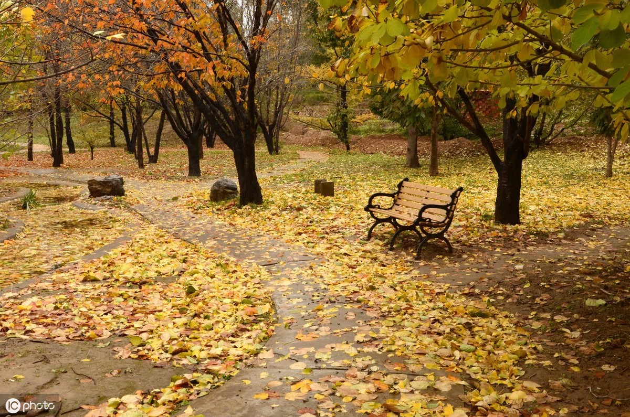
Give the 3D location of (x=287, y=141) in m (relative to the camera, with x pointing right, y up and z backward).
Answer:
(-2.40, 5.91, -40.97)

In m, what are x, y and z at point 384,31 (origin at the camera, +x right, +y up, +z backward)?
(0.36, 0.93, -2.42)

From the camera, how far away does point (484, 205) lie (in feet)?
36.0

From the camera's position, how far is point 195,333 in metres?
4.60

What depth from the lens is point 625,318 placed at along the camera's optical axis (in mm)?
4547

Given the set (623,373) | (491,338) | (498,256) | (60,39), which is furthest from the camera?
(60,39)

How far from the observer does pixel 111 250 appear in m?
7.93

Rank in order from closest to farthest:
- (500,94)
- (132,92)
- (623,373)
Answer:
(623,373)
(500,94)
(132,92)

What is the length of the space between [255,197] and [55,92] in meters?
8.10

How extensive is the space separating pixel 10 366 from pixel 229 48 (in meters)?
7.78

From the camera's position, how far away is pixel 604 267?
619 cm

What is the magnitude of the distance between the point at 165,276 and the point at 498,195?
627 centimetres

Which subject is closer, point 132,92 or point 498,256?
point 498,256

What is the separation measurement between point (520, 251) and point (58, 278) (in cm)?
681

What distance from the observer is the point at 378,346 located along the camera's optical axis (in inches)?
168

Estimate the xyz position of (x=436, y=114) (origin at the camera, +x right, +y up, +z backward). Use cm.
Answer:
(426, 332, -1625)

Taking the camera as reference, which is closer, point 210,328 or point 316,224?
point 210,328

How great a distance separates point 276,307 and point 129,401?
2.36 metres

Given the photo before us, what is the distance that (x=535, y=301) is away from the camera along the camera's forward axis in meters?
5.26

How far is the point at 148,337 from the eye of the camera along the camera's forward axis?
175 inches

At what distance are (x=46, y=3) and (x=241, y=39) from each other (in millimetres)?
3883

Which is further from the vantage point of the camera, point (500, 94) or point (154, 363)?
point (500, 94)

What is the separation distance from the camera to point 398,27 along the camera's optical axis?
7.83ft
